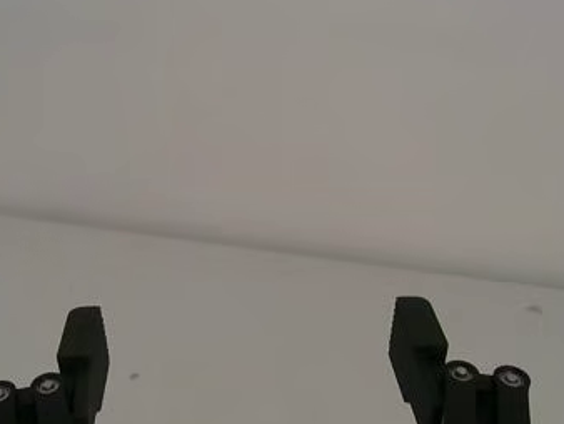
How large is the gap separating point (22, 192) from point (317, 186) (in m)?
0.22

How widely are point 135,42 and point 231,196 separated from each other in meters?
0.12

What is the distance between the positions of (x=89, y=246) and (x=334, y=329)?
184 millimetres

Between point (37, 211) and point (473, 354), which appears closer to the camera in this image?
point (473, 354)

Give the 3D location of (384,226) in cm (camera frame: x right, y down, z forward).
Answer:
(7.0, 1.0, 46.4)

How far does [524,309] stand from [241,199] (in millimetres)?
204

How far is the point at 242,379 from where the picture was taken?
358mm

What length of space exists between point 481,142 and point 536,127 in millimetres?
33

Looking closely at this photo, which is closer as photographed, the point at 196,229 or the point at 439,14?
the point at 439,14

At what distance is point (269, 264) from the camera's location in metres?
0.46

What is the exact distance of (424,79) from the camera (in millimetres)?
411

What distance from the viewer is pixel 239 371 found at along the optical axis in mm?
365

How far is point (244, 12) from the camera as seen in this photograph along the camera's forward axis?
402 millimetres

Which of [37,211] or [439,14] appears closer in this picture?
[439,14]

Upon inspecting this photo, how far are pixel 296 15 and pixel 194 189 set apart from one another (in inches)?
5.51

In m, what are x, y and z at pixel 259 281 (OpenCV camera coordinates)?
(-0.016, 0.047, 0.441)

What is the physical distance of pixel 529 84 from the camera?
1.334ft

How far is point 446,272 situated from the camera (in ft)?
1.54

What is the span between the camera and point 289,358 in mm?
379

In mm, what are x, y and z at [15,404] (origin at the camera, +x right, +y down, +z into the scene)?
(-58, 42, 135)

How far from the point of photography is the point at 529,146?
0.43 m
